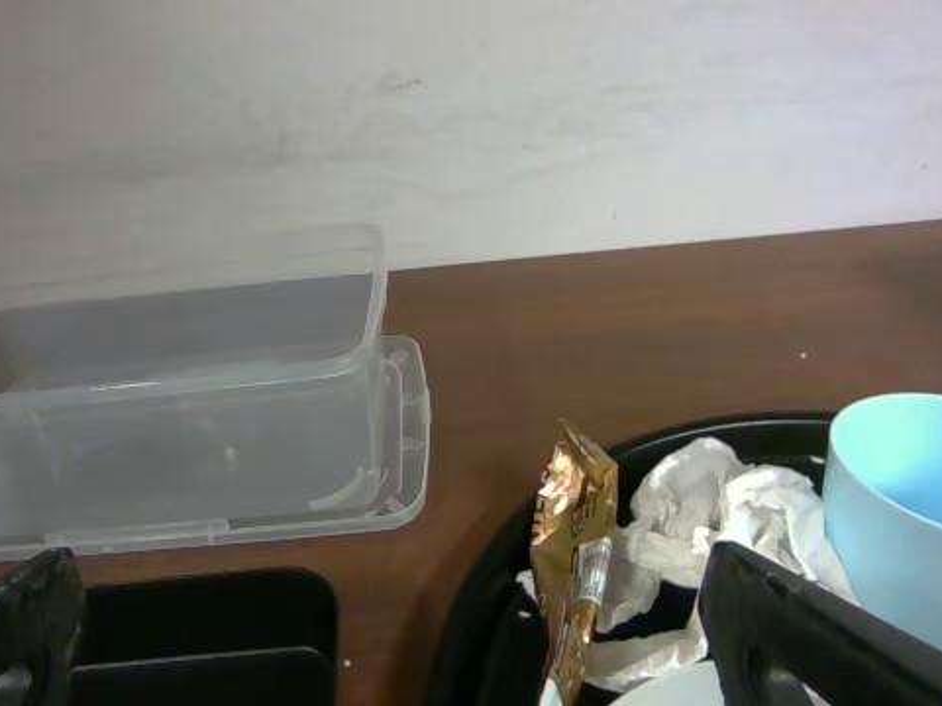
How far ahead along the tool axis is the blue cup from the TCP? Report lengths in millimeters.
=> Roughly 131 mm.
How far ahead along the tool axis is the gold-brown wrapper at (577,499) from the TCP? Report lengths in millimeters.
=> Roughly 149 mm.
What is the lateral distance, with direction, from the gripper tips to the blue cup? Report lengths in millimeters.
=> That's 203 mm right.
I need to line up with the gold-brown wrapper. How far sideways? Report lengths in millimeters.
=> Best guess: 77 mm right.
